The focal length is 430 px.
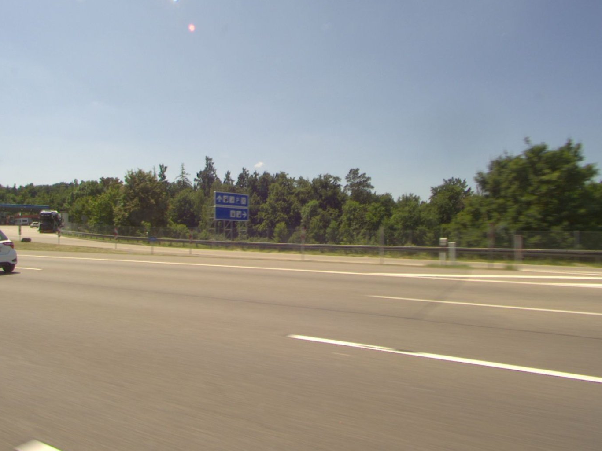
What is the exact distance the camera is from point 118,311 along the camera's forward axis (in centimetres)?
736

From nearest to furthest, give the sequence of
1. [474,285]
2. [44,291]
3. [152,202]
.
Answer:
[44,291] < [474,285] < [152,202]

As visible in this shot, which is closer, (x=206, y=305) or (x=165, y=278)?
(x=206, y=305)

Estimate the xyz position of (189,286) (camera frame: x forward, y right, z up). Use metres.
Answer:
(10.51, -2.79, -1.46)

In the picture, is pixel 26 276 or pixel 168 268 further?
pixel 168 268

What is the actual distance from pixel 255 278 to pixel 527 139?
847 inches

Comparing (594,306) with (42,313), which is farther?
(594,306)

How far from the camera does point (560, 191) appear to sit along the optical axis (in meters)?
26.4

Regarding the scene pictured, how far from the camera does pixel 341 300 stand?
8774 millimetres

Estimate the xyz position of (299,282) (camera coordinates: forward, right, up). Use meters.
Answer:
(11.48, -0.06, -1.44)

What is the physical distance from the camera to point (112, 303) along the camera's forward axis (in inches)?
321

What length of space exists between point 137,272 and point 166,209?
4493 centimetres

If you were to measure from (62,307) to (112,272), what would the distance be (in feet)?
20.5

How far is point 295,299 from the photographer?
8863 mm

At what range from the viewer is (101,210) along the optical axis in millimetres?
65033

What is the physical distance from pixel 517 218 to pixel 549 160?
12.2 feet

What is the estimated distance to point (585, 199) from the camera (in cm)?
2498

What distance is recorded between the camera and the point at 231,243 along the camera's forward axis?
36.6m

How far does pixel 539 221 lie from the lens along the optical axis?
24.4 m

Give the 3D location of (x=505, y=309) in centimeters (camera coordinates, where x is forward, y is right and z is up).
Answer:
(800, 359, -143)

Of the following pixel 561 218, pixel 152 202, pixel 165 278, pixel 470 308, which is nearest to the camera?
pixel 470 308

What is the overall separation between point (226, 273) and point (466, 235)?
768 inches

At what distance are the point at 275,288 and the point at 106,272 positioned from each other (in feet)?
21.8
